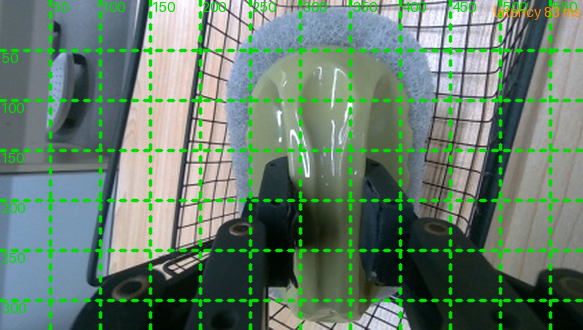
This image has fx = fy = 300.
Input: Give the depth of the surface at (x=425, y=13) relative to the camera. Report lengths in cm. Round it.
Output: 18
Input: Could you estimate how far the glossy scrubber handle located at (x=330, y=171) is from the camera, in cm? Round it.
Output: 9
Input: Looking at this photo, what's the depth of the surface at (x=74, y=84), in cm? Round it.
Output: 158
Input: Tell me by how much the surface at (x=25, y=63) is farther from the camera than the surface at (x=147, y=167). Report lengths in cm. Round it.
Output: 66
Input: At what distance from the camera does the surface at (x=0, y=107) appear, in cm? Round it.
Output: 93
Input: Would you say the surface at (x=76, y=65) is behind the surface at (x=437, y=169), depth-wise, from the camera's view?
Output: yes
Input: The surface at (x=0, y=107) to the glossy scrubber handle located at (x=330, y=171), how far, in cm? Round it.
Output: 127
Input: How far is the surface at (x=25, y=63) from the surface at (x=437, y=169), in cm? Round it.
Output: 129
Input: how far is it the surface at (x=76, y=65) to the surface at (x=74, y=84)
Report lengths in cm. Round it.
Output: 10
